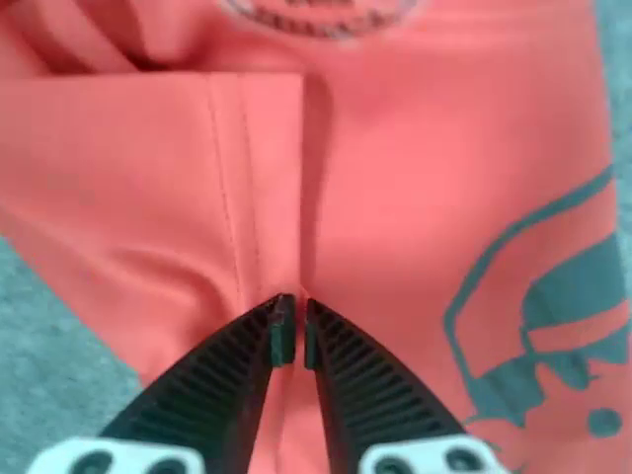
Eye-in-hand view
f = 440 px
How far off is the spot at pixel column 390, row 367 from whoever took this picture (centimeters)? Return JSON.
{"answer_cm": 10.0}
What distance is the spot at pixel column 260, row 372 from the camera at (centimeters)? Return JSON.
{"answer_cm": 10.4}
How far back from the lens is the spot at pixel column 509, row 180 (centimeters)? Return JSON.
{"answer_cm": 11.3}
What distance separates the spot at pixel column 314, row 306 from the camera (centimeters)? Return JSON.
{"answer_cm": 12.4}
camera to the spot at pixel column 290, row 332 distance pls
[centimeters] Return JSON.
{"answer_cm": 12.3}
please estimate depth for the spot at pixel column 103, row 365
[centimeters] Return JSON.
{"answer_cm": 14.1}
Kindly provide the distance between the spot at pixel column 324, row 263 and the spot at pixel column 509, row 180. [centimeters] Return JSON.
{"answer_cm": 5.3}
